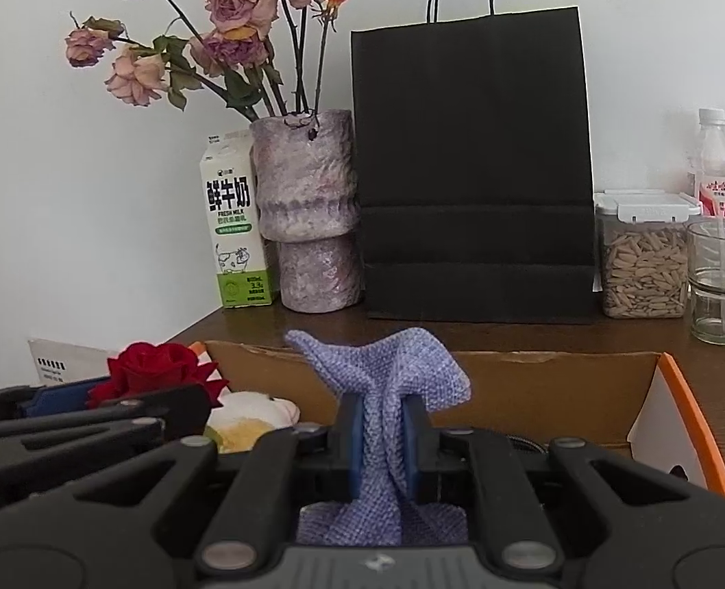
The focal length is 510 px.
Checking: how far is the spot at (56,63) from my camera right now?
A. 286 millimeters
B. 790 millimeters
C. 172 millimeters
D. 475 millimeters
B.

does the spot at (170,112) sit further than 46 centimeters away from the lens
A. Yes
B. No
A.

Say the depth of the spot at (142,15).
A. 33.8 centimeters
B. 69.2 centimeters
B.

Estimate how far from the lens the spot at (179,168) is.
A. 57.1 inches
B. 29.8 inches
B.

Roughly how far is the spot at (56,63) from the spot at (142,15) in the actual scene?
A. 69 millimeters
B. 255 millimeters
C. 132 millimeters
B.

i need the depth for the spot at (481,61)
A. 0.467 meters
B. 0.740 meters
A.

